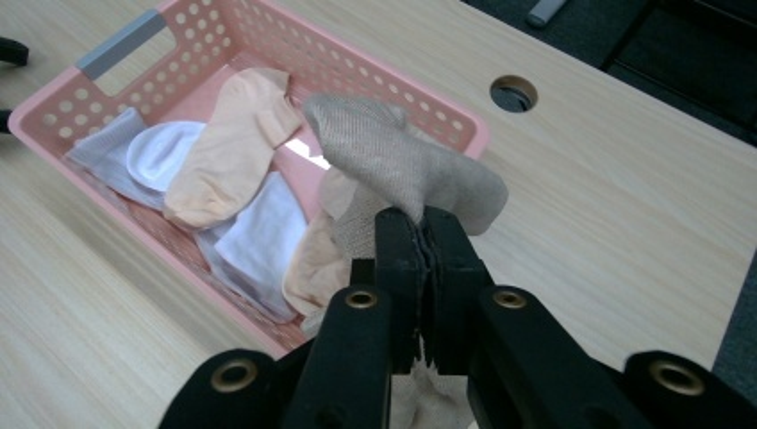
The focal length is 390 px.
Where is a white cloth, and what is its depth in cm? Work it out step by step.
Pixel: (161, 145)
Endpoints: (140, 134), (183, 160)
Size in pixels = sqrt((183 - 140)**2 + (160 - 134)**2) = 50 px
Actual size ~ 4.5 cm
Depth = focal length * actual size / size in pixels = 390 * 4.5 / 50 = 35.1 cm
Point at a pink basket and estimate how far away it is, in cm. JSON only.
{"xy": [234, 34], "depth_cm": 39.4}
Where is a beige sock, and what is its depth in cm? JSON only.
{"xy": [216, 183], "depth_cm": 32.0}
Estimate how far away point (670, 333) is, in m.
0.306
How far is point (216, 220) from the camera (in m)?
0.304
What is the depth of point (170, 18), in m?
0.335
